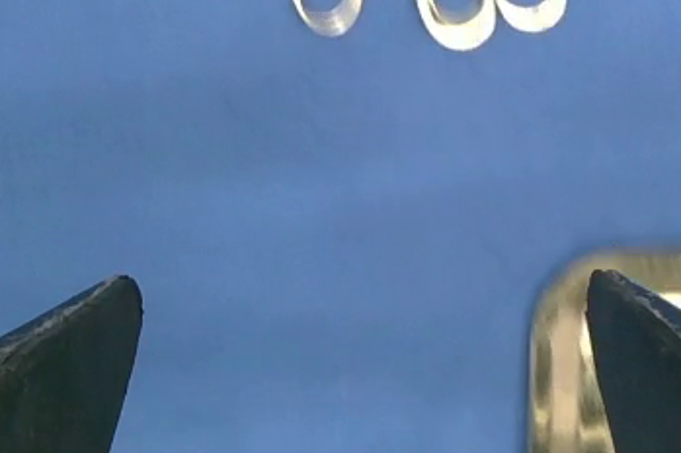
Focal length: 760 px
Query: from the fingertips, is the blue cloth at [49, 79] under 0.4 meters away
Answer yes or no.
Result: Yes.
